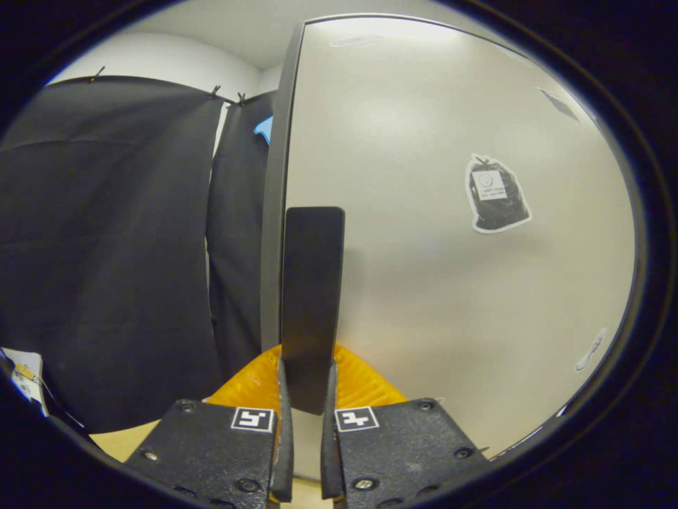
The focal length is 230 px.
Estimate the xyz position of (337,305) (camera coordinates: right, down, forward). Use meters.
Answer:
(0.000, 0.028, 0.105)

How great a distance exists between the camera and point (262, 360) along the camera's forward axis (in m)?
0.110

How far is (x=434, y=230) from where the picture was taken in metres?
0.123

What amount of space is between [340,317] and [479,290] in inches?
3.58

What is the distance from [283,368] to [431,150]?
0.553 feet

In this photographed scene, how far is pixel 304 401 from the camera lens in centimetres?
11.2

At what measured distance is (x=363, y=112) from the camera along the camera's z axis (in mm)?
133

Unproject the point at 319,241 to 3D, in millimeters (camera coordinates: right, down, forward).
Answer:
(-9, -7, 104)

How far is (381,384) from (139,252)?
86.1cm

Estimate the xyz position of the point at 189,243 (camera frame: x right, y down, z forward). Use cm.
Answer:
(-59.2, -5.4, 76.0)

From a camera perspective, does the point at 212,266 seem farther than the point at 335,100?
Yes

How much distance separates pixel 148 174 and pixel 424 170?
996 mm

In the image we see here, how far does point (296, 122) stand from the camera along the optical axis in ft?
0.495

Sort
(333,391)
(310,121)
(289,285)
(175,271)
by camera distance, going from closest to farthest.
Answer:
(333,391), (289,285), (310,121), (175,271)

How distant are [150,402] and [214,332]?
548mm

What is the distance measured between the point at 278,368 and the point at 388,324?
0.239ft

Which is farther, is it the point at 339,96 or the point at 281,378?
the point at 339,96

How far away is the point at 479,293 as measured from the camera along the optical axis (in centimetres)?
11.5

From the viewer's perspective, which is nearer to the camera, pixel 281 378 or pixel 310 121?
pixel 281 378

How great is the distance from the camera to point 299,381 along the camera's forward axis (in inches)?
4.37

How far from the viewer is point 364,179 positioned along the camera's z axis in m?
0.136

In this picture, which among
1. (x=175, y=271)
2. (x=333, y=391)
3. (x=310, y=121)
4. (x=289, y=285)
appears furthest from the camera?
(x=175, y=271)

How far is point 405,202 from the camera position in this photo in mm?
128
